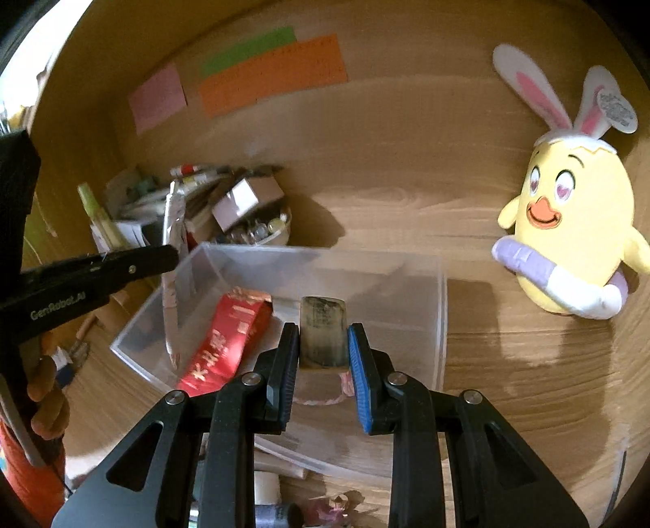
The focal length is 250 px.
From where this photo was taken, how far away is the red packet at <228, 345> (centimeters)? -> About 22.8 cm.
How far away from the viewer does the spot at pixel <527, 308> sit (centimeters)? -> About 19.5 cm.
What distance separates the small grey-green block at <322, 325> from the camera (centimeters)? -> About 12.3 cm.
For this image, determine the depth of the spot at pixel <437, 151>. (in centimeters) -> About 24.7 cm.
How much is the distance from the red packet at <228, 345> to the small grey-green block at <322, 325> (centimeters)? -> About 14.7 cm.
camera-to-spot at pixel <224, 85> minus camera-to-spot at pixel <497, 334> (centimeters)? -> About 6.7 cm.
